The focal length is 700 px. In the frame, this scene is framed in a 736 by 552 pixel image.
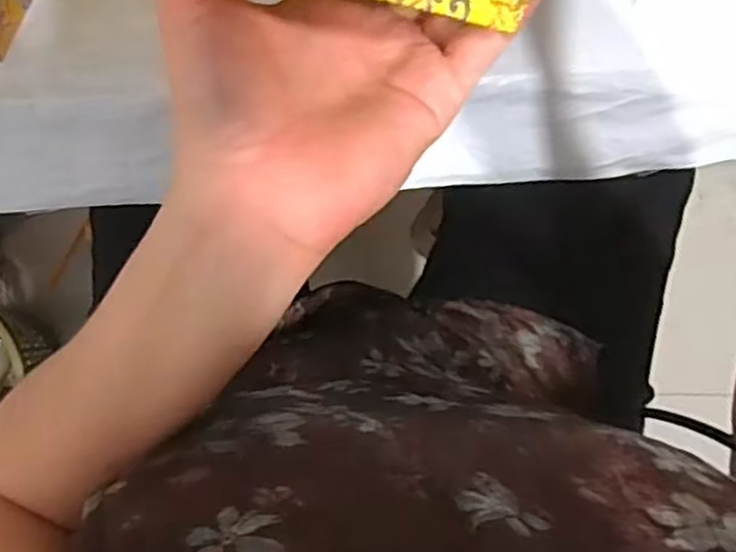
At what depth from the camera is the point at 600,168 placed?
0.490 metres

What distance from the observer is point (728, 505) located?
27.1 cm

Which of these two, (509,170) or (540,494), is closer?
(540,494)

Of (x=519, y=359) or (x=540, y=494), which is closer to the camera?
(x=540, y=494)

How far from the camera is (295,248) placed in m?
0.227

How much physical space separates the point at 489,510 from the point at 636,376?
367 mm

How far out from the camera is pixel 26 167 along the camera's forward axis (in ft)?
1.342

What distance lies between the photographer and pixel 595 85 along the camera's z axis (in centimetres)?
43.4

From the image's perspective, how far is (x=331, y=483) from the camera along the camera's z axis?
252mm

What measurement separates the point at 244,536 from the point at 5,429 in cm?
14.1

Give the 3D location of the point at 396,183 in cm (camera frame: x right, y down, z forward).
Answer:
(0.7, -3.0, 23.7)

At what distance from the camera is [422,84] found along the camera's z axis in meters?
0.243

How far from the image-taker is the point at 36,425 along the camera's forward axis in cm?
28.1

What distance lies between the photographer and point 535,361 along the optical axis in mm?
520

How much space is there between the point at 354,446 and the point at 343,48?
0.148 metres

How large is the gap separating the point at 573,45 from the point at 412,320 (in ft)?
0.669

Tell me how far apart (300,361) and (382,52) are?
250mm

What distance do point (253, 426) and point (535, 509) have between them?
10.4cm

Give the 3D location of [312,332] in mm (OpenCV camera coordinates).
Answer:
(-41, 39, 477)

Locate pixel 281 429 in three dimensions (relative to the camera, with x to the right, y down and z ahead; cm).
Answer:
(-3.5, 6.0, 27.1)
